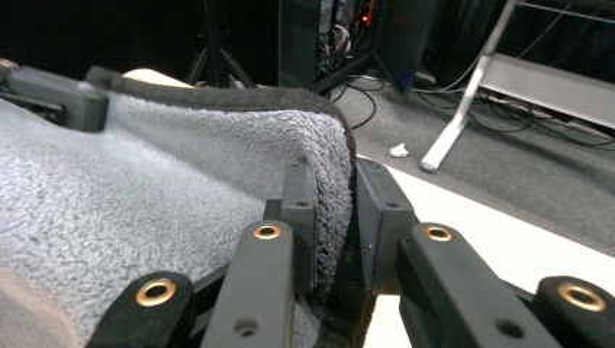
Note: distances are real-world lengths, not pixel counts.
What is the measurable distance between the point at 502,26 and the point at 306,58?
0.782 metres

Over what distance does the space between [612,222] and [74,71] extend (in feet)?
6.234

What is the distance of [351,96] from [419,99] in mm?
373

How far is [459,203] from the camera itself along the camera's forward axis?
1.106ft

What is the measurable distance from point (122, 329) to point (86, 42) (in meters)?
1.221

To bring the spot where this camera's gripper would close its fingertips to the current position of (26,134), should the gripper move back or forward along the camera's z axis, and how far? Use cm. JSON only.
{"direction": "forward", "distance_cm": 2.7}

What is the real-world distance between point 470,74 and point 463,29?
8.89 inches

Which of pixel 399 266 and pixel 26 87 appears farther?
pixel 26 87

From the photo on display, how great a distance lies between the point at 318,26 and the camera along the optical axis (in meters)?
1.376

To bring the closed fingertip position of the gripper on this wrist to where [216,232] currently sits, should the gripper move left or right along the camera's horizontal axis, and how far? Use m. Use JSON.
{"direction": "left", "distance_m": 0.042}

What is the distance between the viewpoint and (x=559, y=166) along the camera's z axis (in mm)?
1348

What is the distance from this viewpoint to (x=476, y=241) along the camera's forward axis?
30.3 centimetres

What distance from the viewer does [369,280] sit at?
0.272ft

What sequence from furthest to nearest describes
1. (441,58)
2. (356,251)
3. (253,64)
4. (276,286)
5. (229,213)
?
(441,58) > (253,64) > (229,213) > (356,251) > (276,286)

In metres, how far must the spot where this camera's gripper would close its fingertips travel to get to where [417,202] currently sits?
0.252

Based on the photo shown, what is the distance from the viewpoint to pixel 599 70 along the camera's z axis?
1364mm

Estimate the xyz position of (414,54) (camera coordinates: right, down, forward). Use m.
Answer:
(0.457, -0.510, 1.341)

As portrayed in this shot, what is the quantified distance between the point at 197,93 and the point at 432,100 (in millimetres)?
1777

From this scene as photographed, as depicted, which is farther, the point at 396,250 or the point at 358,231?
the point at 358,231

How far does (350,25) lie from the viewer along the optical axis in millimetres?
1690

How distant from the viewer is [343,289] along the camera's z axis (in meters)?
0.094

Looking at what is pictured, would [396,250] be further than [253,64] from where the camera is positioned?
No

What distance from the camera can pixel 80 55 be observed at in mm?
977

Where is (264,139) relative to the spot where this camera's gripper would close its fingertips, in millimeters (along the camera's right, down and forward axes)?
(-24, -19, 4)

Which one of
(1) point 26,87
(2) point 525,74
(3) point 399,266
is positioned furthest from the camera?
(2) point 525,74

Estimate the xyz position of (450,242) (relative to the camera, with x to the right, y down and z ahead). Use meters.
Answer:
(0.030, 0.015, 0.066)

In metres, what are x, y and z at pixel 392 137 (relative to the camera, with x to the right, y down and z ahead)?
(0.397, -0.171, 1.468)
